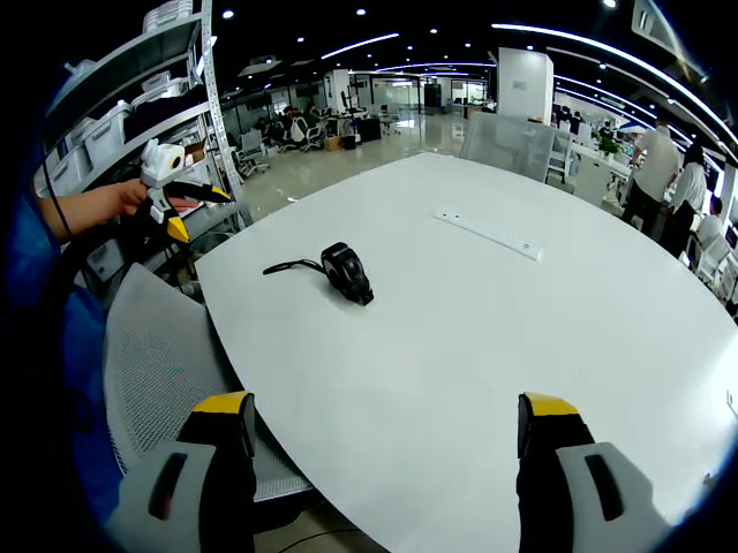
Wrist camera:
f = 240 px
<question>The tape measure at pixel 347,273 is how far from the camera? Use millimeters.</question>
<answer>About 393 mm</answer>
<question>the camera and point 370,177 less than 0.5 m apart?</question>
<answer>No</answer>
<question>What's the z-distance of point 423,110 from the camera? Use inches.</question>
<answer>About 211.6 in</answer>
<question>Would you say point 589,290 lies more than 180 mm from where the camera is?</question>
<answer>Yes</answer>
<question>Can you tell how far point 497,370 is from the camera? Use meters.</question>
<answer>About 0.304 m</answer>
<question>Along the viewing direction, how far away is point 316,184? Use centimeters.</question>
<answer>About 304.6 cm</answer>
